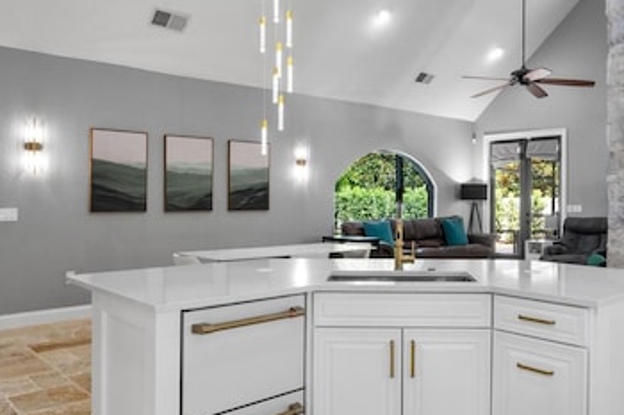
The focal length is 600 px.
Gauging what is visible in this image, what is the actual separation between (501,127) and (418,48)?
2.66 m

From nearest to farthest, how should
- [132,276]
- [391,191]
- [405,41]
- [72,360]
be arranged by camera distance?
[132,276], [72,360], [405,41], [391,191]

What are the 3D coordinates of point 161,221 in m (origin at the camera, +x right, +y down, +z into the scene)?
(-1.57, 0.15, 6.62)

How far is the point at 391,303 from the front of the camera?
8.36 feet

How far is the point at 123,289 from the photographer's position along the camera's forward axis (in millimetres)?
2435

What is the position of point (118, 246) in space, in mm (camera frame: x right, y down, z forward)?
(-1921, 389, 6354)

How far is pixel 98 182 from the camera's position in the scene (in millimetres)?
6191

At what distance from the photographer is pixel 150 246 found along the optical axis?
655cm

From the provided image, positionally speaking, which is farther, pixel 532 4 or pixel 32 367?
pixel 532 4

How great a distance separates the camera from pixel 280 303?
2518mm

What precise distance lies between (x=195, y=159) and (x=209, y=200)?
1.59ft

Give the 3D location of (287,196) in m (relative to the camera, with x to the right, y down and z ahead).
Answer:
(-0.28, -0.14, 7.71)

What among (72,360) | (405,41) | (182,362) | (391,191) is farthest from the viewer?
(391,191)

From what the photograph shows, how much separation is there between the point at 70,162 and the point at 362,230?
3.65 metres

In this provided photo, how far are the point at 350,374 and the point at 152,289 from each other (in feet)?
2.90

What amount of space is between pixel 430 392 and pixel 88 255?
14.8 feet

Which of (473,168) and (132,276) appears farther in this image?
(473,168)

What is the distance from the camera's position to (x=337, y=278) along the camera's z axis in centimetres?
277

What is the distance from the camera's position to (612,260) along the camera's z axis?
13.2 ft

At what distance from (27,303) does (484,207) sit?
709 cm

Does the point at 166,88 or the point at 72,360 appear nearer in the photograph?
the point at 72,360

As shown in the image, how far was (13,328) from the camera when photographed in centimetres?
575

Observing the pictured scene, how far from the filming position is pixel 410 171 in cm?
979
